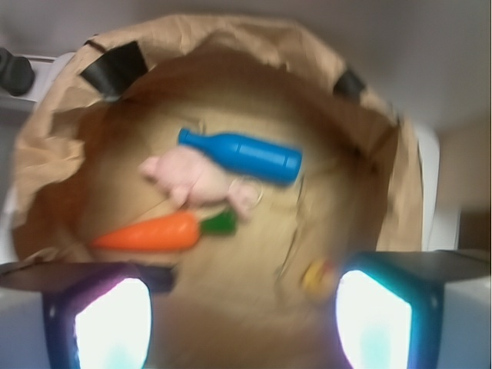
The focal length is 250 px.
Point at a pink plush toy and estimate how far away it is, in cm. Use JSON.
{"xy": [194, 181], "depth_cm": 20.5}
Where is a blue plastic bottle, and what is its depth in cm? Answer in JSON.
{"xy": [241, 154], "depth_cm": 22.1}
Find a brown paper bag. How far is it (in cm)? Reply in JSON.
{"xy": [251, 76], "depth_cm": 22.0}
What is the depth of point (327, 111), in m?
0.201
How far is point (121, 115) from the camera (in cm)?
24.3
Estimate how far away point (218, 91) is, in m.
0.239
